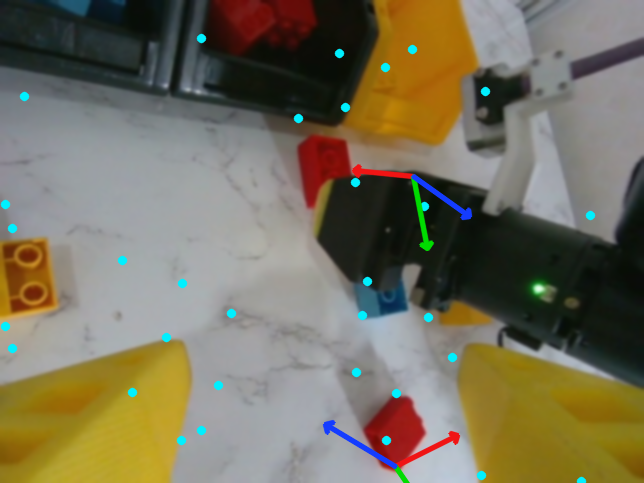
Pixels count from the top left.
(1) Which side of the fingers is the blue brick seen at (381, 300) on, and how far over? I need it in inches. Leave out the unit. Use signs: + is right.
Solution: +1.6
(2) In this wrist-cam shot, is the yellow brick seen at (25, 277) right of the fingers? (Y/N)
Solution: N
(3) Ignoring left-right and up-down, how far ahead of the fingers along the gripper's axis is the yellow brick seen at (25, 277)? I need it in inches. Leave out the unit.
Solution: 2.6
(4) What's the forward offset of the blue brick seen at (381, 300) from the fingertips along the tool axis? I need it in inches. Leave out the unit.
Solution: 6.2
